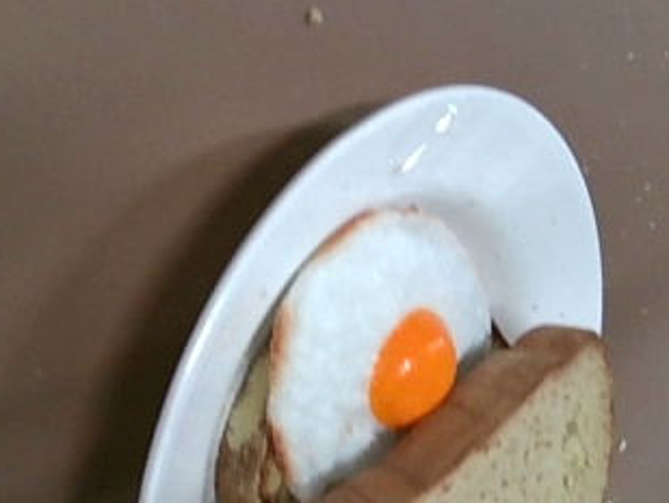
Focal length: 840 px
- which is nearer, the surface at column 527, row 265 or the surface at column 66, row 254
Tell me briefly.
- the surface at column 66, row 254
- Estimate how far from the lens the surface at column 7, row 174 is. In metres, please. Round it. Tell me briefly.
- 0.17 m.
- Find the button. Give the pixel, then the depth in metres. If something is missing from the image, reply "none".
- none
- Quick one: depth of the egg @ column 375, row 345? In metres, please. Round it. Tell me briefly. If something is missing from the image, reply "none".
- Looks like 0.23 m.
